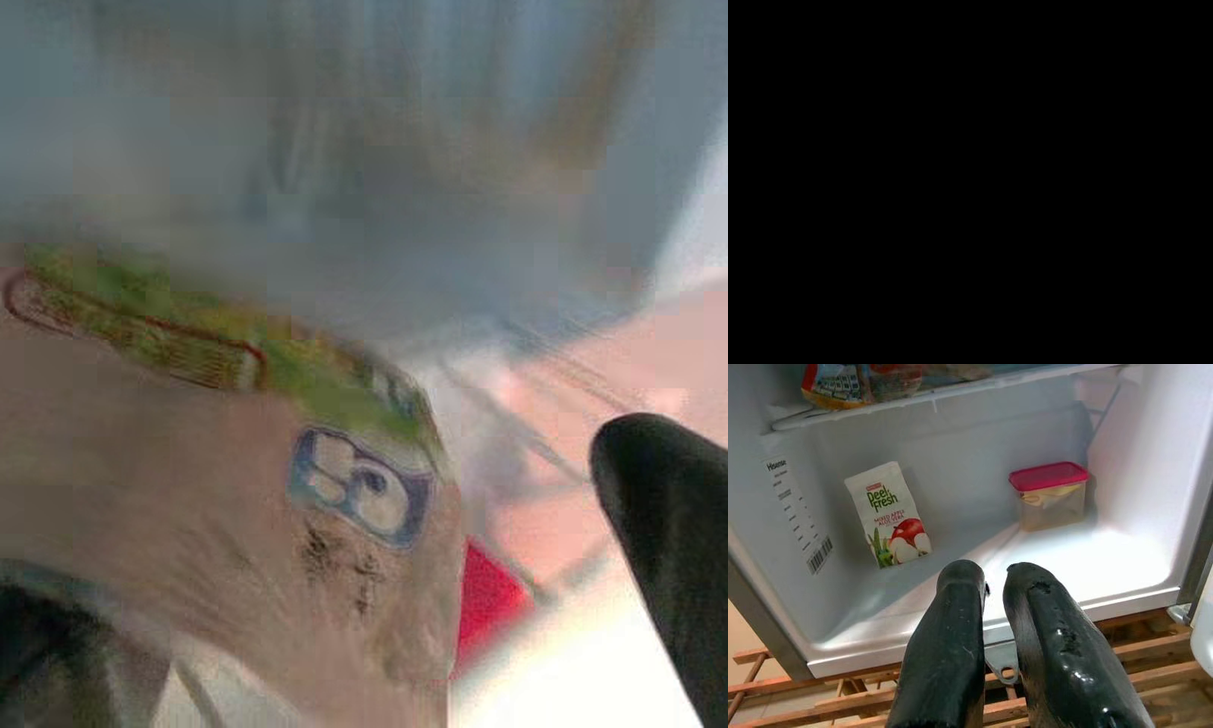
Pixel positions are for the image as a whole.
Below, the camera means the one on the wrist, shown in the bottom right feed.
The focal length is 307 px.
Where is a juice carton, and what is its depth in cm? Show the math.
Position in the image: (891, 512)
Endpoints: (869, 470), (906, 561)
Span in pixels = sqrt((906 - 869)**2 + (561 - 470)**2) = 98 px
Actual span ~ 12.4 cm
Distance = focal length * actual span / span in pixels = 307 * 12.4 / 98 = 38.8 cm
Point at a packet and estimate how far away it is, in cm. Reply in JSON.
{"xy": [843, 382], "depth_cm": 30.9}
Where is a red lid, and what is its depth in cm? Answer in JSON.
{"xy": [1048, 476], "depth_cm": 41.7}
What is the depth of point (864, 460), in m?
0.40
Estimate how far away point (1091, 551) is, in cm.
35.5
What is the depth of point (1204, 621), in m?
0.21
